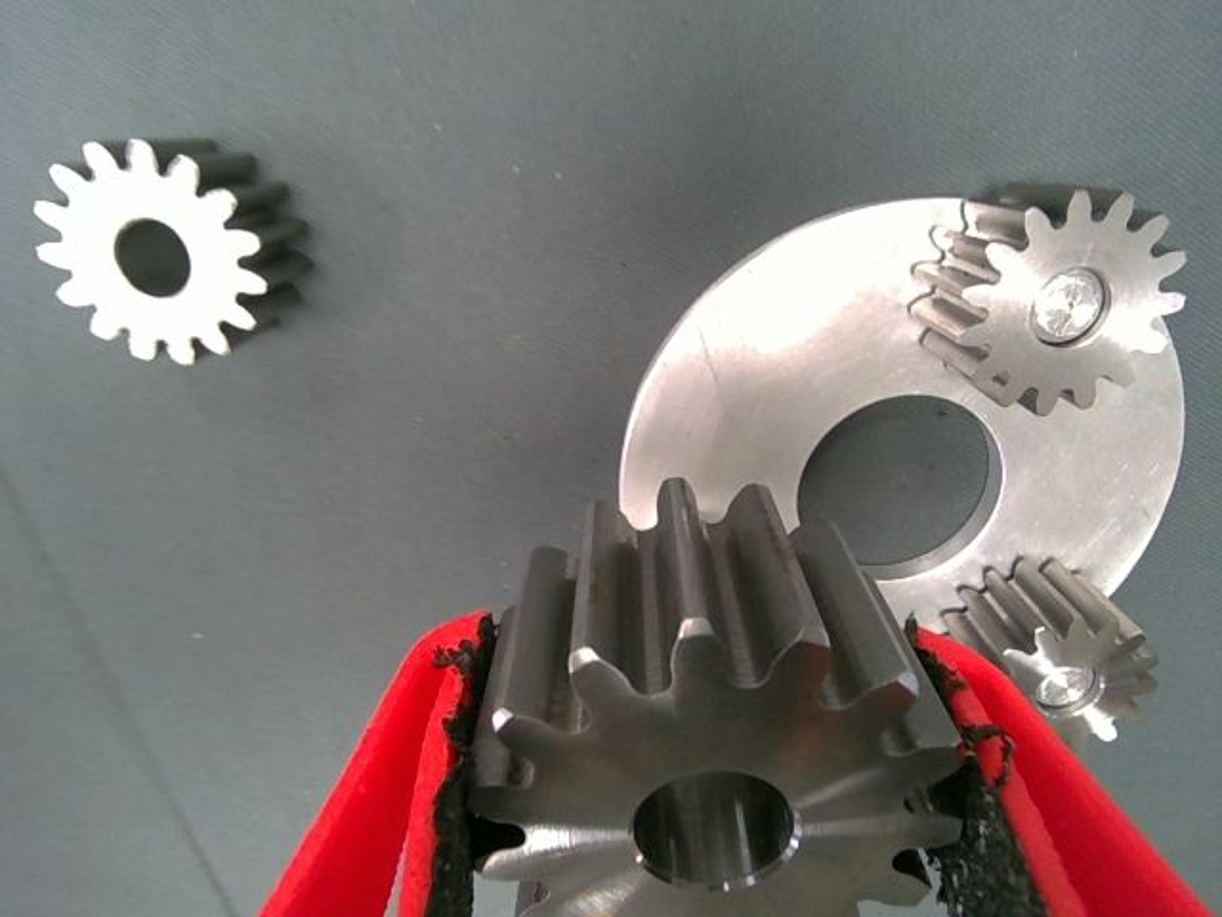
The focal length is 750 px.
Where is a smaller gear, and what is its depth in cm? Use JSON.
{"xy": [1041, 306], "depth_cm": 13.9}
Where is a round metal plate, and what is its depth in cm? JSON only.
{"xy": [804, 335], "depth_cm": 16.6}
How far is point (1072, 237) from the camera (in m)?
0.13
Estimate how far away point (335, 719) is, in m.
0.22
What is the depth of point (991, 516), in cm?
18.8
